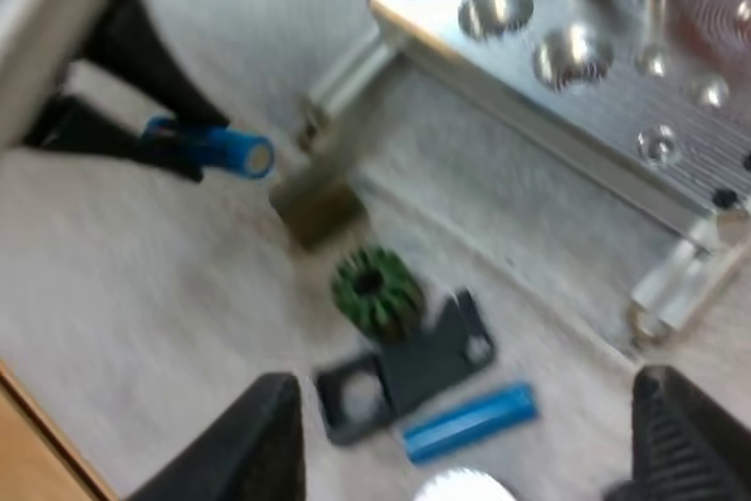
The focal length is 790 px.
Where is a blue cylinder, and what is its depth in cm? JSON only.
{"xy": [506, 409], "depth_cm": 36.9}
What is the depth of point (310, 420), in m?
0.40
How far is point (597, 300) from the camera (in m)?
0.39
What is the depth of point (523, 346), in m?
0.39
